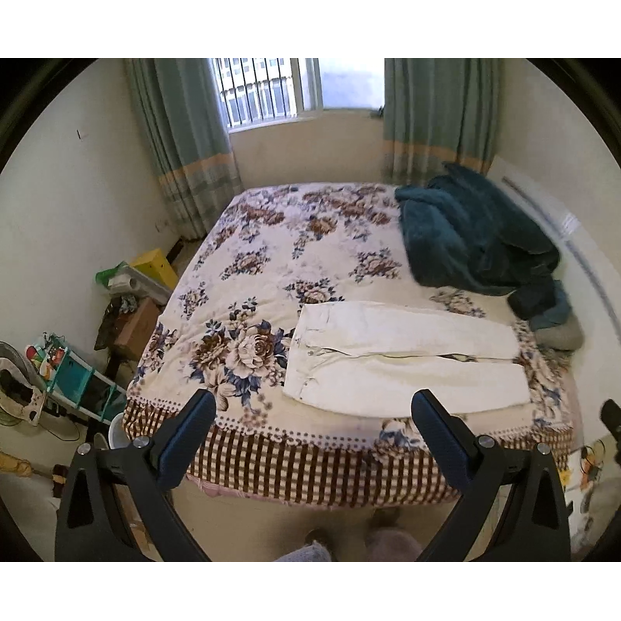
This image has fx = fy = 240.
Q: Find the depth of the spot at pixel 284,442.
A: 0.555 m
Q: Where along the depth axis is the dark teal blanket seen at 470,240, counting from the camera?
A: 0.731 m
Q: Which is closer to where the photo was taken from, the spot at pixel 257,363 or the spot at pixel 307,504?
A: the spot at pixel 307,504
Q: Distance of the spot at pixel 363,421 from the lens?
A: 0.578 m
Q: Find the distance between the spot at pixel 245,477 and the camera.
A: 0.502 m
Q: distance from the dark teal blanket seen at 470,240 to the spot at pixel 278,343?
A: 0.833 m
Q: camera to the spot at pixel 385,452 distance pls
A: 0.519 m
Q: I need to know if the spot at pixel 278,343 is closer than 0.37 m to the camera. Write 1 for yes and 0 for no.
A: 0
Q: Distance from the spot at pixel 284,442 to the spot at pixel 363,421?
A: 0.216 m
